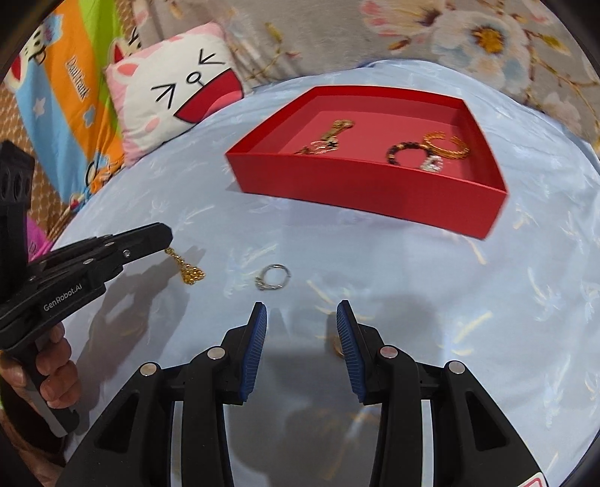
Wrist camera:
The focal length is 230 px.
How much distance lies between pixel column 496, row 275 and pixel column 136, row 243, point to point in cm? Roughly is fine.
About 25cm, straight-line.
What's the distance from my viewpoint to pixel column 136, row 243 in cm? Roughly is fine.
12cm or so.
Which is nearest the camera out of pixel column 116, row 143 and pixel column 496, row 275?
Going with pixel column 496, row 275.
